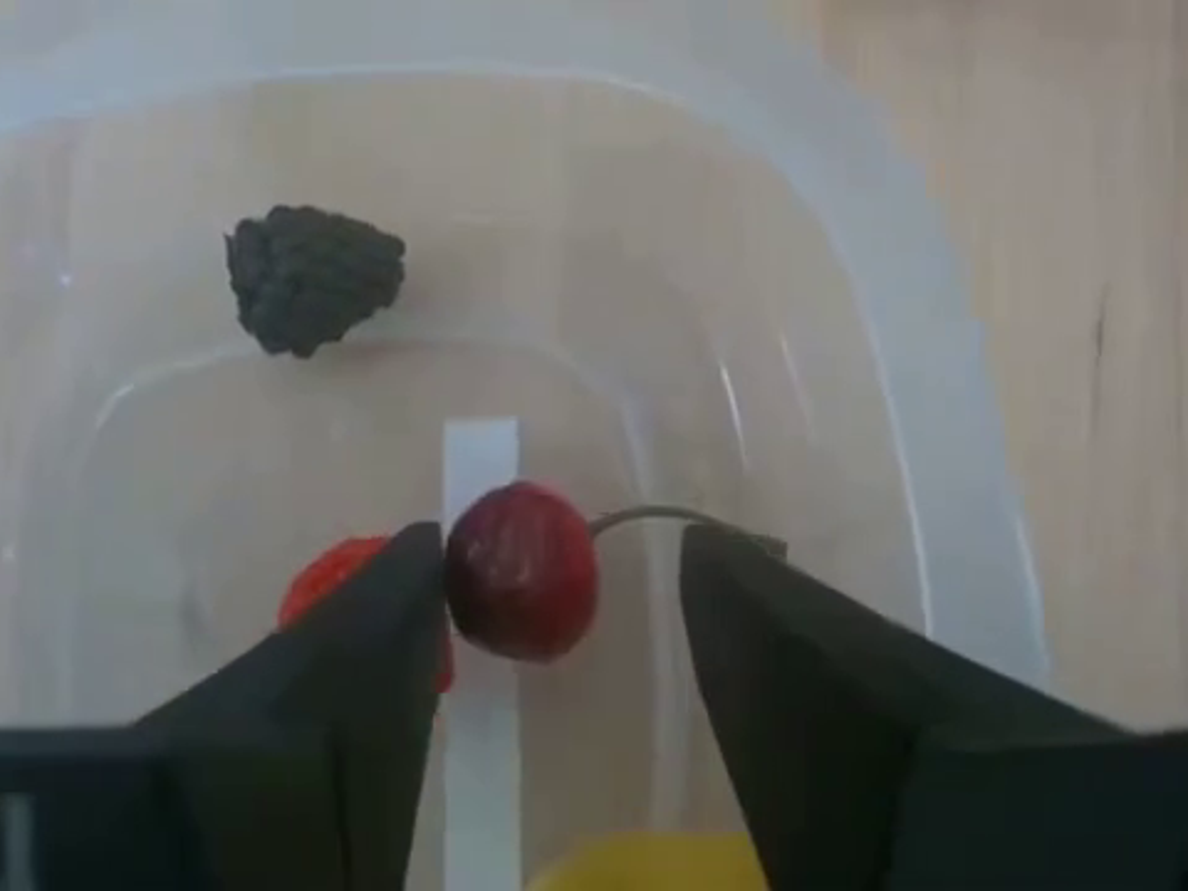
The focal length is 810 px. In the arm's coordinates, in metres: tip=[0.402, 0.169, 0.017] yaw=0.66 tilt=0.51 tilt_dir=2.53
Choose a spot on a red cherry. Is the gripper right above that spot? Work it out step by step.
Red cherry: at (523, 575)
Spot straight below the gripper: (567, 582)
Offset right in the picture ≈ -0.005 m
Offset up in the picture ≈ 0.001 m
Picture right, in the arm's axes = (cos(yaw), sin(yaw)) = (cos(0.66), sin(0.66)) = (0.790, 0.613)
Picture up, in the arm's axes = (-sin(yaw), cos(yaw)) = (-0.613, 0.790)
Move = offset right · picture right + offset up · picture up = -0.005 · (0.790, 0.613) + 0.001 · (-0.613, 0.790) = (-0.005, -0.002) m
New position = tip + move = (0.402, 0.169) + (-0.005, -0.002) = (0.397, 0.167) m
Distance to move = √((-0.005)² + (-0.002)²) = 0.005 m
Lined up (within 0.02 m)? 0.005 < 0.02, so yes
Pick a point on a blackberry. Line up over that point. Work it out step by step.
Blackberry: at (318, 273)
Spot straight below the gripper: (567, 582)
Offset right in the picture ≈ -0.037 m
Offset up in the picture ≈ 0.045 m
Picture right, in the arm's axes = (cos(yaw), sin(yaw)) = (cos(0.66), sin(0.66)) = (0.790, 0.613)
Picture up, in the arm's axes = (-sin(yaw), cos(yaw)) = (-0.613, 0.790)
Move = offset right · picture right + offset up · picture up = -0.037 · (0.790, 0.613) + 0.045 · (-0.613, 0.790) = (-0.057, 0.013) m
New position = tip + move = (0.402, 0.169) + (-0.057, 0.013) = (0.345, 0.182) m
Distance to move = √((-0.057)² + 0.013²) = 0.058 m
Lined up before the move (within 0.02 m)? 0.058 ≥ 0.02, so no
